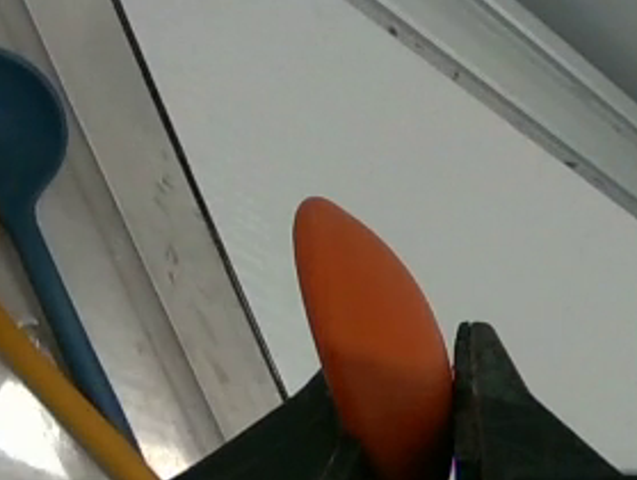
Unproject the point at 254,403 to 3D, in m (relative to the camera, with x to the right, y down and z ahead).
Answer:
(-0.017, 0.045, 0.250)

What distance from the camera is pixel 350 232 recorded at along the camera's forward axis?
0.13 metres

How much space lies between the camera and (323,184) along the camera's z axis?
0.30 metres

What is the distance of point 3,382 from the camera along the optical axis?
9.92 inches

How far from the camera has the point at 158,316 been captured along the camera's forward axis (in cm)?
27.4

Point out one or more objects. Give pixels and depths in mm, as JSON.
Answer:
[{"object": "orange spoon", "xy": [368, 332], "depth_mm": 115}, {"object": "tray", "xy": [156, 211], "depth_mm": 243}]

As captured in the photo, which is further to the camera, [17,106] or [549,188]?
[549,188]

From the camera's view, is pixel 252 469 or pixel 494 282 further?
pixel 494 282

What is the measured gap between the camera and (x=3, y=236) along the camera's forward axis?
0.25 meters

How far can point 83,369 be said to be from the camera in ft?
0.85

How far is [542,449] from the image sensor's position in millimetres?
87

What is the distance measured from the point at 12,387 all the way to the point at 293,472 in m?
0.19

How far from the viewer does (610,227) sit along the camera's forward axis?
0.37m

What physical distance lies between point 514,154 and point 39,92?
17.7 centimetres

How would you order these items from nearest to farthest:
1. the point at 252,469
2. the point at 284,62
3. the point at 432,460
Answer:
the point at 252,469 < the point at 432,460 < the point at 284,62

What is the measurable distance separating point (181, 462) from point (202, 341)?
0.04 meters

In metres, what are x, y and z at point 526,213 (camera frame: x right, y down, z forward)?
(0.082, -0.010, 0.344)

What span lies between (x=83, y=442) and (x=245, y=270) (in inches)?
2.73
